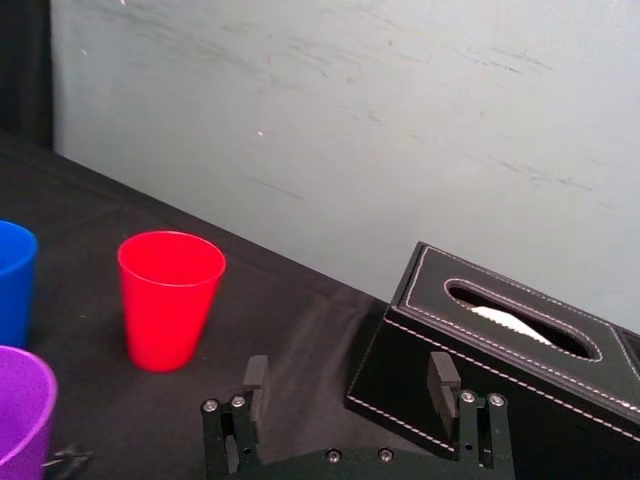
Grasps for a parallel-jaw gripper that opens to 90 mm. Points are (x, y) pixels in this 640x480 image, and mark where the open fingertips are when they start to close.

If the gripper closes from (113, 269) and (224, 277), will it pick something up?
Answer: Yes

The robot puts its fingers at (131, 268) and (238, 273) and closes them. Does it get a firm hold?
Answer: No

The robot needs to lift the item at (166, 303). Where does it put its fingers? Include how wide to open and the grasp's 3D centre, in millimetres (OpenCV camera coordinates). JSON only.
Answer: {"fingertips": [[98, 286], [234, 297]], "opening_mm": 85, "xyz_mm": [-102, 31, 262]}

